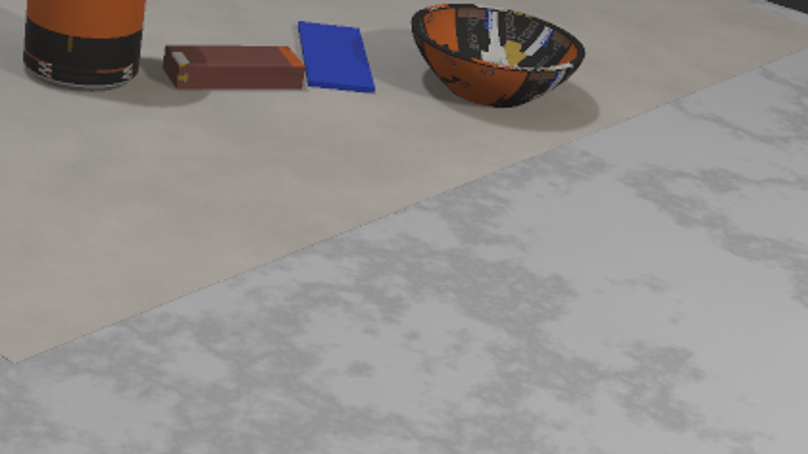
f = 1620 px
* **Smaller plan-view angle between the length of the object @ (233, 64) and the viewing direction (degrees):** 63
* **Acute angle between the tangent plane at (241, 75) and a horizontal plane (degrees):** 89
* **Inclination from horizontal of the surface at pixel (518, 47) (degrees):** 51
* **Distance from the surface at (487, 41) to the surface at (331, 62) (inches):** 4
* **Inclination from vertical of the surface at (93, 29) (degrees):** 0
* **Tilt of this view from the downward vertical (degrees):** 64
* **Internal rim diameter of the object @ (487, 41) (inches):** 3
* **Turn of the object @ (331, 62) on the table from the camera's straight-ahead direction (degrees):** 12
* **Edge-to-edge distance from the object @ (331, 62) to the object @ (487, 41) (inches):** 1
